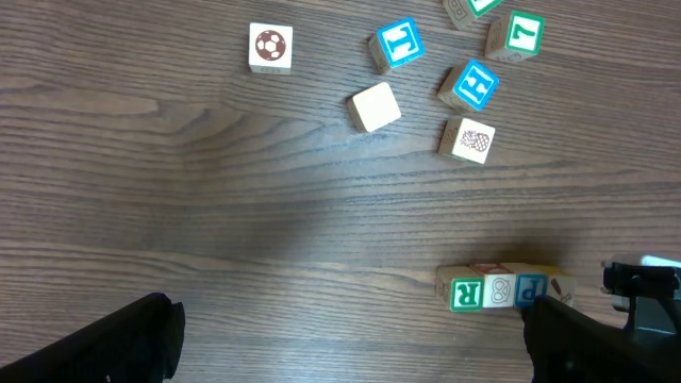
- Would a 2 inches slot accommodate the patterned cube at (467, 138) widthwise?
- yes
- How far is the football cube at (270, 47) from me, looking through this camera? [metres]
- roughly 0.248 metres
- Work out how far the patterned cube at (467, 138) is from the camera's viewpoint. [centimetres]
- roughly 27.9 centimetres
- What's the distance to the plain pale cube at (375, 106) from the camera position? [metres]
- roughly 0.264 metres
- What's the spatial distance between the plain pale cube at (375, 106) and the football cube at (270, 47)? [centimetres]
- roughly 8.7 centimetres
